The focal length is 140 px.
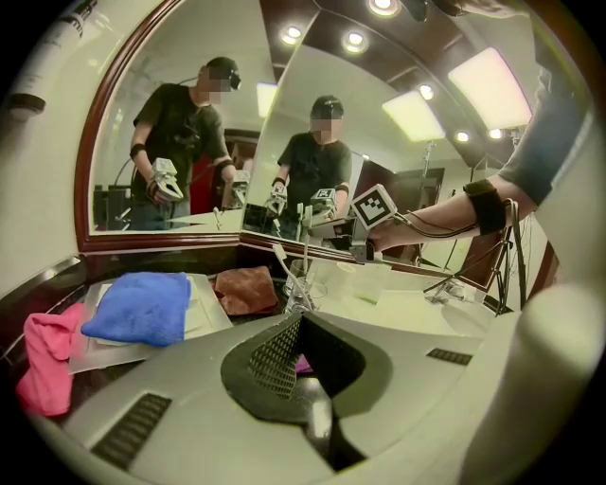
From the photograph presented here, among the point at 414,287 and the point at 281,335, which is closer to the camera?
the point at 281,335

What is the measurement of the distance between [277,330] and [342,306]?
0.377m

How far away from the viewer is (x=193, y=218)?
28.2cm

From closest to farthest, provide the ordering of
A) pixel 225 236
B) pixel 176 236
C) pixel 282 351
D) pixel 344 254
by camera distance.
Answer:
1. pixel 282 351
2. pixel 176 236
3. pixel 225 236
4. pixel 344 254

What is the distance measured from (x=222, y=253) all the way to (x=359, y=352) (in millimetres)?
397

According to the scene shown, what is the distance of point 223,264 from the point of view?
382 millimetres

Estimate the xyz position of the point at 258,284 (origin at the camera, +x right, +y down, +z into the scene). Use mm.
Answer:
(-104, 110, 337)

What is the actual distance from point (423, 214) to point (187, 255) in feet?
1.755

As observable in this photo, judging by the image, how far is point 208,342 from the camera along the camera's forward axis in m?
0.059

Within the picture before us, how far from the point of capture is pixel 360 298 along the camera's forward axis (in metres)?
0.457

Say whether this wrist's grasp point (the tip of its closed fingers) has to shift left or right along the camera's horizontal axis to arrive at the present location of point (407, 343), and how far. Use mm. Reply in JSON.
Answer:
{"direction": "right", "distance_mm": 45}

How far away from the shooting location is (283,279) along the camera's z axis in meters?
0.453

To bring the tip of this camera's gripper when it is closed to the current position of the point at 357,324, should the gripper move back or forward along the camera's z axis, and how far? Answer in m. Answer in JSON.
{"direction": "back", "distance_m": 0.026}

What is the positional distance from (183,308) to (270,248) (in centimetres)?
27.4

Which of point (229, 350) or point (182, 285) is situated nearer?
point (229, 350)

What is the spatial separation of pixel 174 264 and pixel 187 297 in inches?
5.19

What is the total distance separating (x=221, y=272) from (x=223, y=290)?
97 millimetres

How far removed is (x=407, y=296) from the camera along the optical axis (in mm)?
565

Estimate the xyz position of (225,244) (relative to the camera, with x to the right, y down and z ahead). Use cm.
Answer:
(-20.5, 1.2, 36.3)

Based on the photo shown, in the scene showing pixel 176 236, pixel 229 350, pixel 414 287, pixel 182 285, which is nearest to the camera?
pixel 229 350

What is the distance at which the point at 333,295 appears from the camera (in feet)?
1.404

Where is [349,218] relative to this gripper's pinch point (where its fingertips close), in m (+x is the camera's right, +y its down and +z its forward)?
(0.094, -0.099, 0.178)

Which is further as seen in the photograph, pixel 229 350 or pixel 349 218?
pixel 349 218

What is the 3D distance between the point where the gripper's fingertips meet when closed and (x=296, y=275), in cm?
27.6

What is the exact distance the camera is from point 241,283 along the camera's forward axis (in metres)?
0.328

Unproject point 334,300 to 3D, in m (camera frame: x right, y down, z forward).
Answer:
(0.105, 0.189, 0.421)

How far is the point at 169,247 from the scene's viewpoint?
0.819ft
